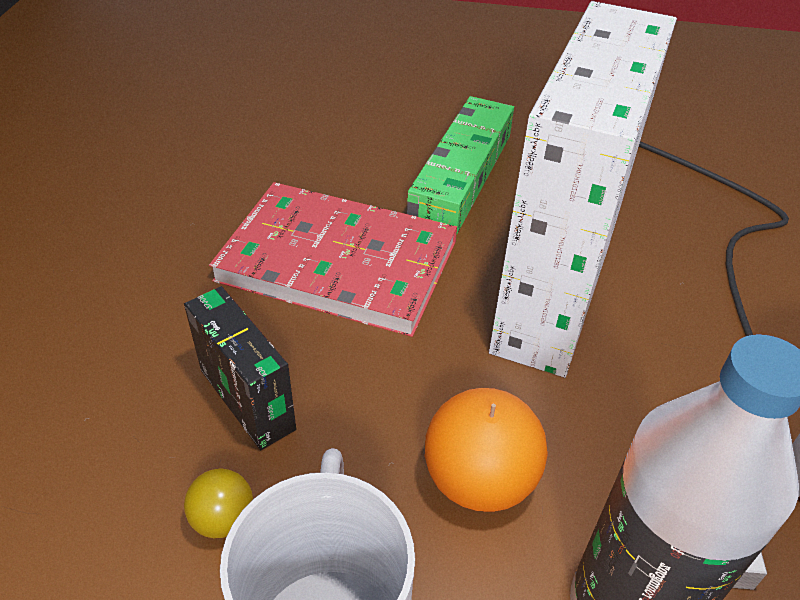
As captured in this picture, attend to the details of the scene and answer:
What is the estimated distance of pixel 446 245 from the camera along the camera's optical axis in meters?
0.622

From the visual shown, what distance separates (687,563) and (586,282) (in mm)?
201

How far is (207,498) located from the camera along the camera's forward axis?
1.419 ft

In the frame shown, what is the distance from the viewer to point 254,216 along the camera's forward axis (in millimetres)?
642

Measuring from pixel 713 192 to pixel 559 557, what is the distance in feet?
1.364

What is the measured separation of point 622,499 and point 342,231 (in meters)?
0.356

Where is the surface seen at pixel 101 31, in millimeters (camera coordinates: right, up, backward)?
(-359, 323, -905)

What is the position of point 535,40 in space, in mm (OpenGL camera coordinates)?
(165, 316, -917)

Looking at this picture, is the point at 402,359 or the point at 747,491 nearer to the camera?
the point at 747,491

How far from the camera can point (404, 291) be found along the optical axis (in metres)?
0.583

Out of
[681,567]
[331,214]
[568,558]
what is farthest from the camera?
[331,214]

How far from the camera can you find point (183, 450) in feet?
1.638

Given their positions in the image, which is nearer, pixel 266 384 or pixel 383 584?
pixel 383 584

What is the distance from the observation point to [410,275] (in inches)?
23.45

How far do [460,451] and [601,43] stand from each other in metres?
0.271

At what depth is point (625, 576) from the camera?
0.359m

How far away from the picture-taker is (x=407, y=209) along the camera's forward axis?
659 mm

